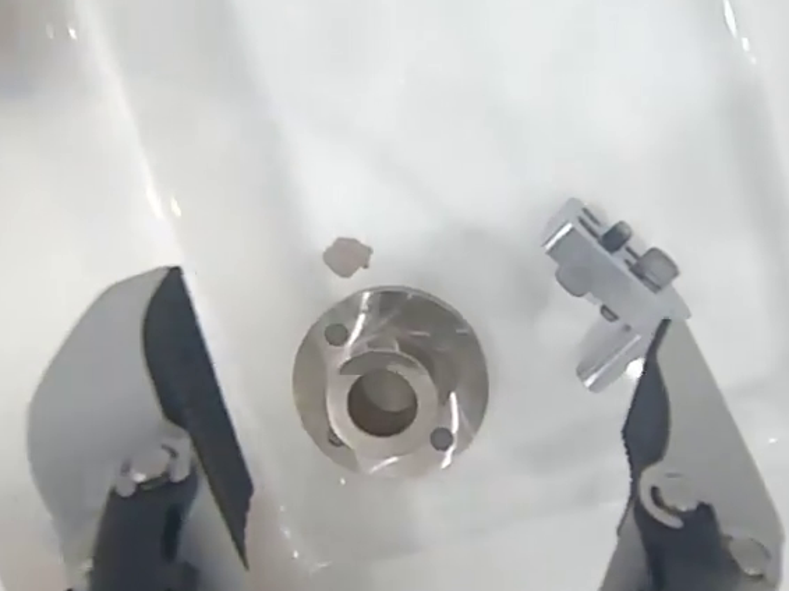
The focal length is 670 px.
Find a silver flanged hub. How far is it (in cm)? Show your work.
Position in the image: (392, 372)
Edge pixels: (293, 381), (487, 381)
Size in pixels = 487 - 293 = 194 px
Real size ~ 5.6 cm
Distance = focal length * real size / size in pixels = 670 * 5.6 / 194 = 19.3 cm
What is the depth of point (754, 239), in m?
0.185
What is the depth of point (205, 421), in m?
0.107
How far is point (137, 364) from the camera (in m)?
0.104
